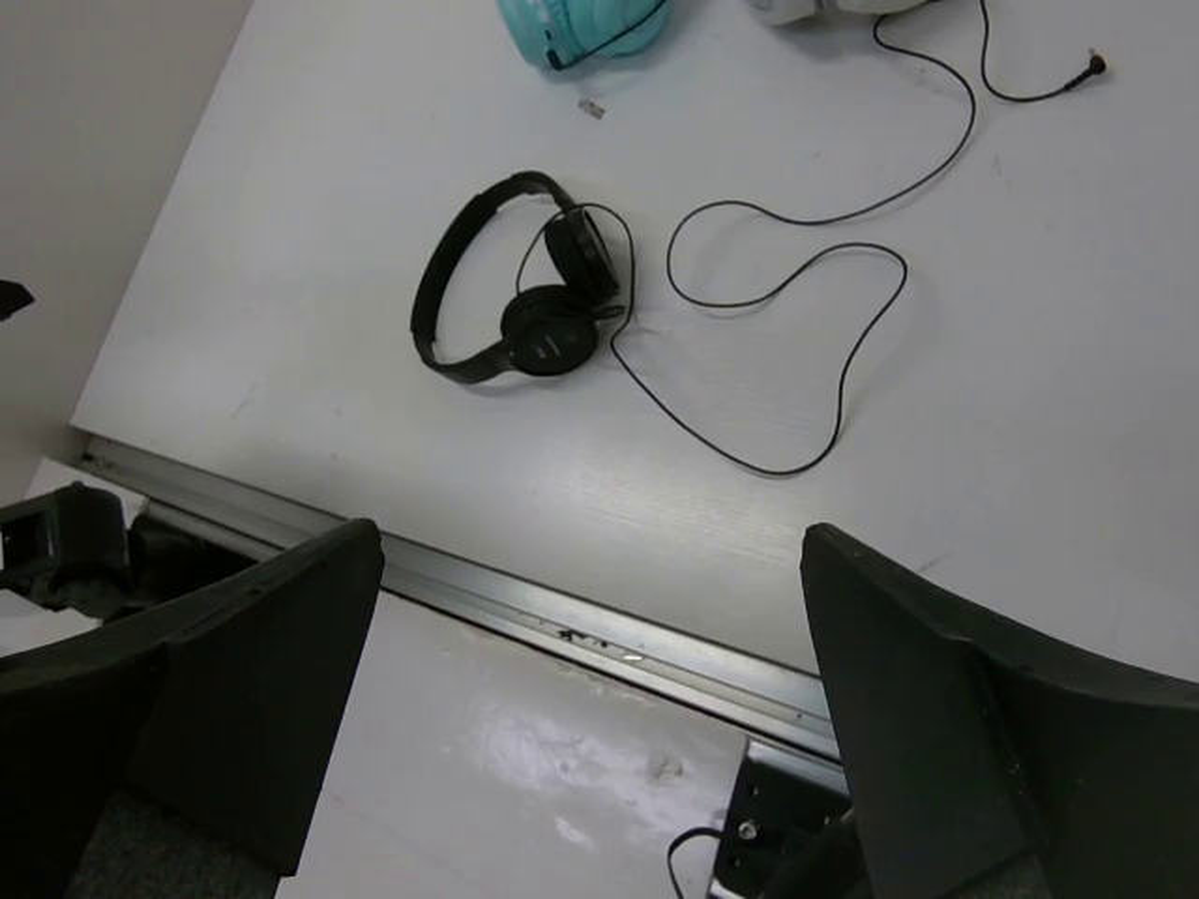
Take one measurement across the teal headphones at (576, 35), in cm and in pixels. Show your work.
Physical span: about 12.0 cm
Edges: (512, 35), (658, 35)
Span in the image = 658 - 512 = 146 px
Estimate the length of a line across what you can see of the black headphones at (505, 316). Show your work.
Physical span: about 16.5 cm
Edges: (470, 382), (571, 198)
Span in the image = sqrt((571 - 470)^2 + (382 - 198)^2) = 210 px
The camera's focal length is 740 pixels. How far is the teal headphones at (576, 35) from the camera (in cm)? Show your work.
Depth = focal length * physical span / span in the image = 740 * 12.0 / 146 = 60.8 cm
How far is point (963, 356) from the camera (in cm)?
44.0
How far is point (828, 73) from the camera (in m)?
0.531
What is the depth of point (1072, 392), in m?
0.411
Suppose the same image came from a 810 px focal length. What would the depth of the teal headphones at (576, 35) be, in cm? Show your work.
Depth = focal length * physical span / span in the image = 810 * 12.0 / 146 = 66.6 cm
